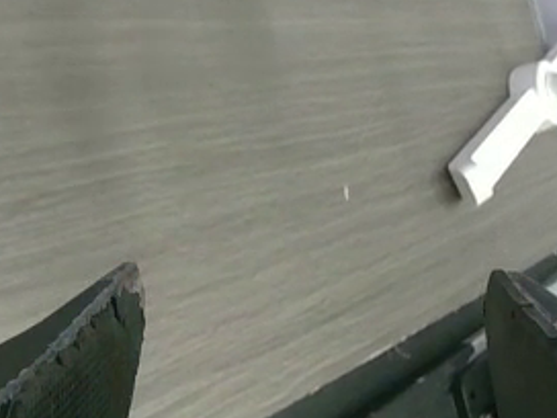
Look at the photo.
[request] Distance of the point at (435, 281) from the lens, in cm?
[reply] ~53 cm
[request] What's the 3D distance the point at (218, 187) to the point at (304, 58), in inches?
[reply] ~4 in
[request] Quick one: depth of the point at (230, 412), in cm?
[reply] ~38 cm
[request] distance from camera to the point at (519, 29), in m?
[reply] ~0.71 m
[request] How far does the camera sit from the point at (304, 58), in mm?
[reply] ~469 mm
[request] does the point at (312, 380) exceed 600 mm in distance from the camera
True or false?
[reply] false
